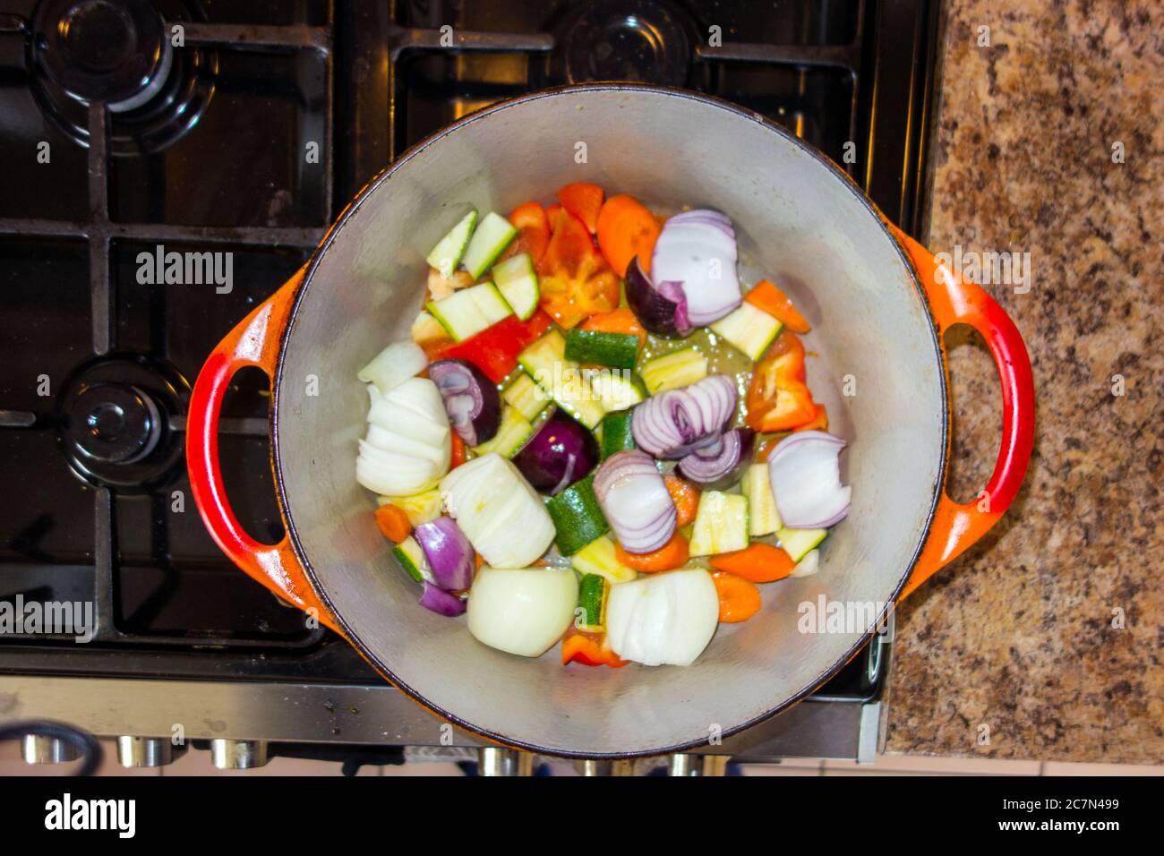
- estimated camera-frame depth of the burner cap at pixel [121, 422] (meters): 0.491
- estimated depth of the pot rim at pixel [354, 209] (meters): 0.434
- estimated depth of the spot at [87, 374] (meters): 0.501
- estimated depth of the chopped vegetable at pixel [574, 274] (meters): 0.517
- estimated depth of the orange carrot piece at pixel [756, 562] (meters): 0.515
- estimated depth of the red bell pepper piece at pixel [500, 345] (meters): 0.517
